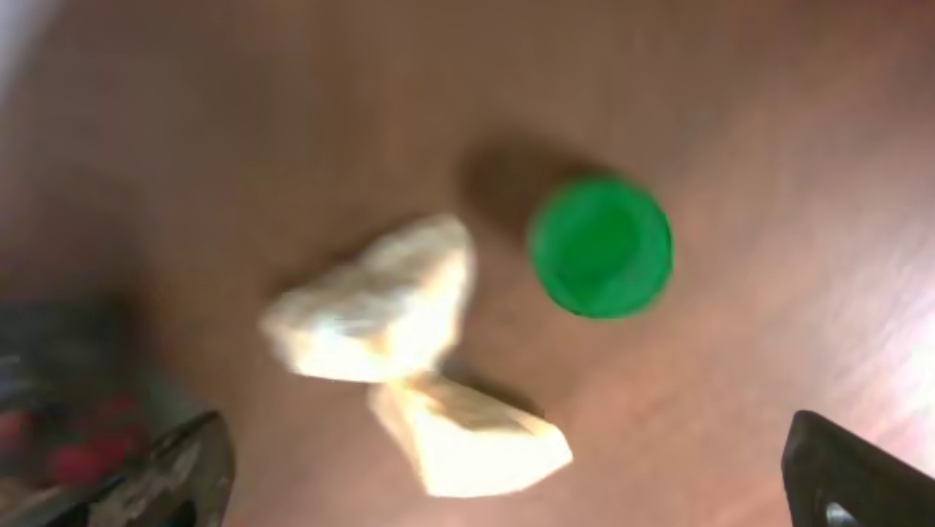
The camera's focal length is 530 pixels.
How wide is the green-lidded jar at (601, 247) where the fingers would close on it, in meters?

0.067 metres

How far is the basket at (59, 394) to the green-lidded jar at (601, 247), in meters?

0.371 metres

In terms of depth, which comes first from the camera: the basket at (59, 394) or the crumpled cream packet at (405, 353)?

the crumpled cream packet

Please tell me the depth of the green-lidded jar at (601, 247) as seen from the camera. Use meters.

0.249 metres

